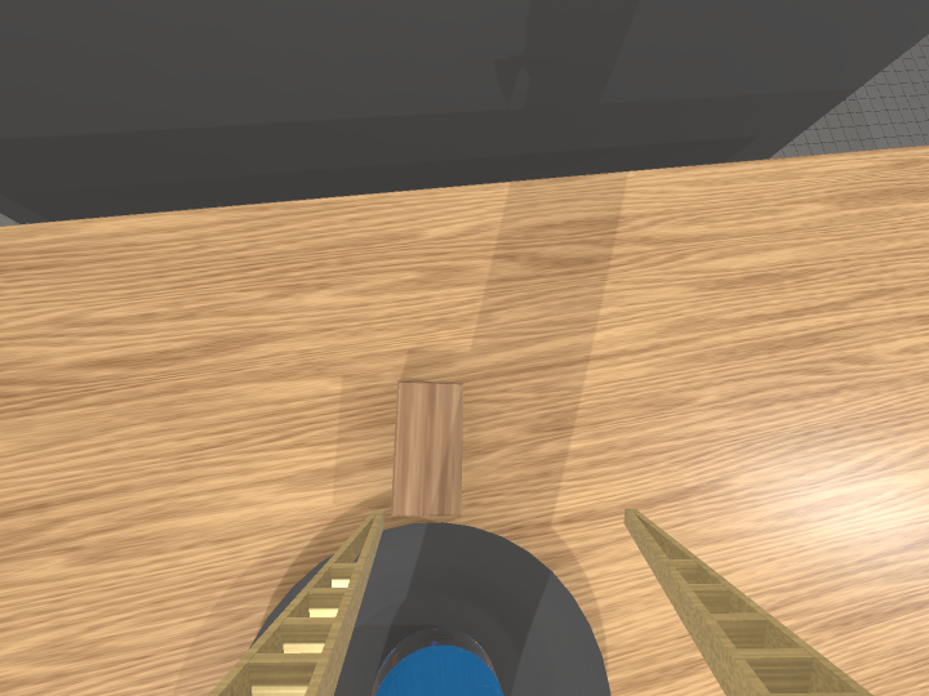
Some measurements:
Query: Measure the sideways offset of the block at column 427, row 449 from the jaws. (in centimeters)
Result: Left: 3.7 cm.
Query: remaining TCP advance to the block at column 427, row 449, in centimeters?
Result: 17.5 cm.
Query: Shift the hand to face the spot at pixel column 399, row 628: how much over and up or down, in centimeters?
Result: Left: 5.6 cm, then down: 17.6 cm.
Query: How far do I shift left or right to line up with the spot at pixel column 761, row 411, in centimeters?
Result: Right: 24.5 cm.
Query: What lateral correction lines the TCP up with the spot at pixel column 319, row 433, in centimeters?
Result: Left: 11.9 cm.
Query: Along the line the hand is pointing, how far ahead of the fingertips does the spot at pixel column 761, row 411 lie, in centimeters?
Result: 24.5 cm.
